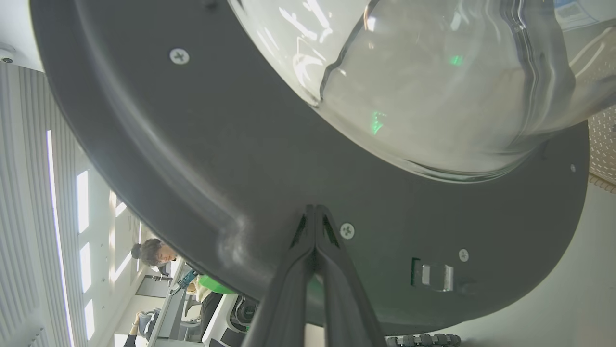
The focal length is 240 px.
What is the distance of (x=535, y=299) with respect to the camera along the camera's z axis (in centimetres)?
40.2

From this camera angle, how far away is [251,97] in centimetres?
9.8

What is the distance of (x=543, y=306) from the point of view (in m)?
0.39

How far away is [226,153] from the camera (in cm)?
9.2

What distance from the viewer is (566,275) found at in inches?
14.49

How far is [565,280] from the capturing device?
36.7cm

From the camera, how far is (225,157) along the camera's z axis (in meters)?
0.09

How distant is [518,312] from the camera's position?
1.384 feet

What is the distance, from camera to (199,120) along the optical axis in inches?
3.54
